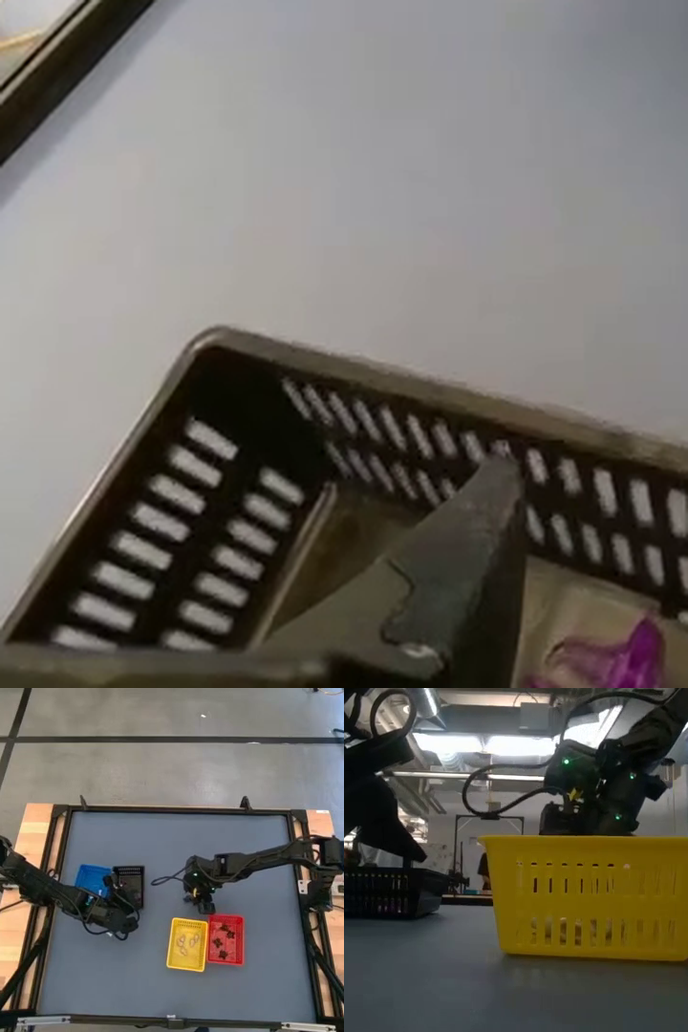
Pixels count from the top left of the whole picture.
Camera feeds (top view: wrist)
For this image, is the camera closer to the black basket @ [253, 487] or not, when compared with the purple trinket @ [633, 674]? Reply YES or NO.

NO

in the picture how much farther away the point at [193, 511] is than the point at [565, 453]
I need it in inches.

2.1 in

What's farther from the viewpoint: the point at [286, 273] or the point at [421, 319]?

the point at [286, 273]

Say the depth of the point at [93, 455]. I need it in inches.

10.5 in

